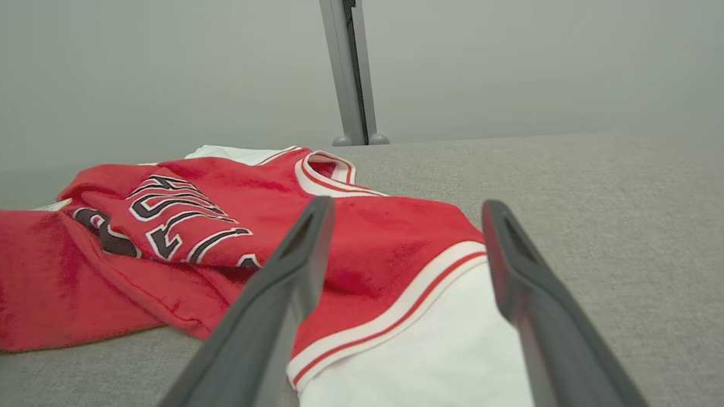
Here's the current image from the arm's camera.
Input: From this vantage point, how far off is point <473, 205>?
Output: Estimated at 291 mm.
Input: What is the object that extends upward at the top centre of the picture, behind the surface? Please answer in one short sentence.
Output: It is a grey vertical post or frame.
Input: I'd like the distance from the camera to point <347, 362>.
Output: Close to 183 mm.
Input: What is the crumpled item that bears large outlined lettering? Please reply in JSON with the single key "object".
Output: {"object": "garment"}
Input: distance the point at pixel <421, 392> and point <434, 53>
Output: It's about 563 mm.
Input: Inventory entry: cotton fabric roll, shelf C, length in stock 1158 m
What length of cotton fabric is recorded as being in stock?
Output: 1158 m
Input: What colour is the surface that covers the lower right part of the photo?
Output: Grey
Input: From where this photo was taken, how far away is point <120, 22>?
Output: Maybe 671 mm.
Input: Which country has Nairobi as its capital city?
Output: Kenya
